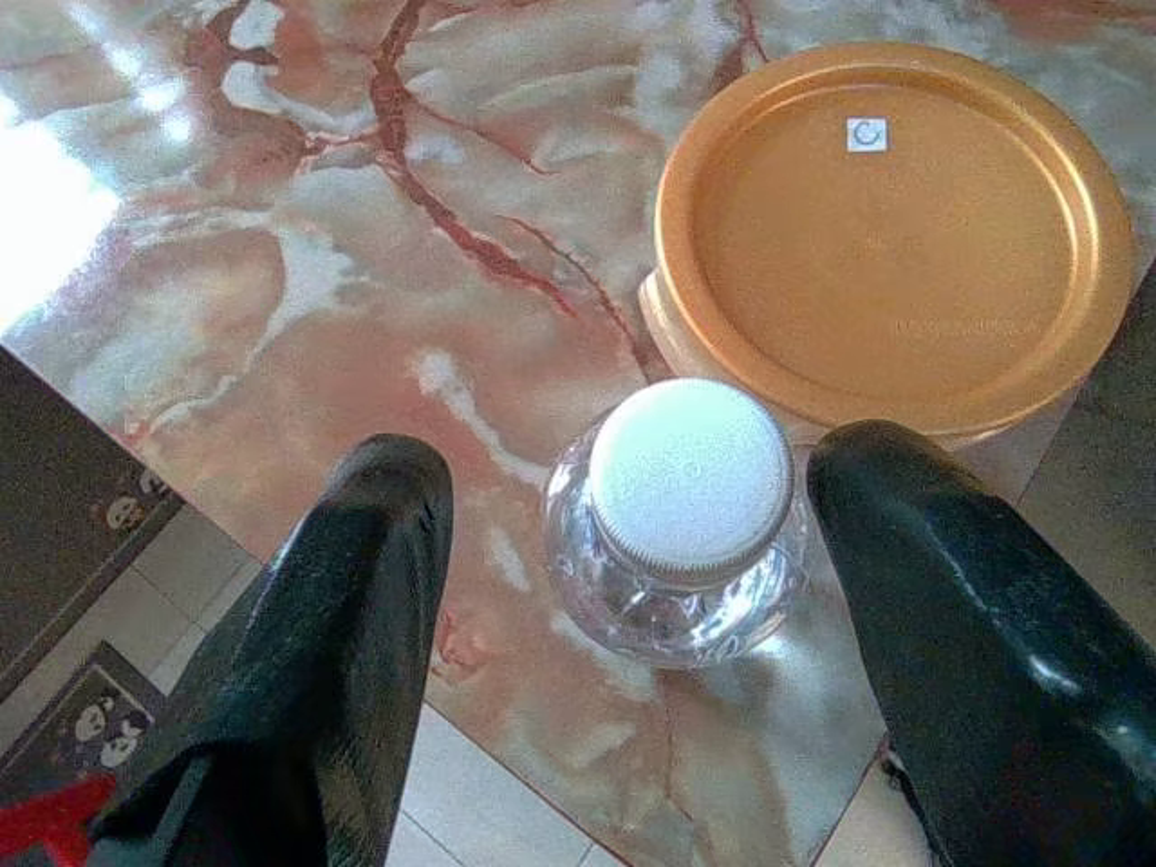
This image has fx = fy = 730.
The pale round cap at <689, 459> is roughly 0.027 meters across.
The camera's distance to the pale round cap at <689, 459> comes out to 0.098 meters.
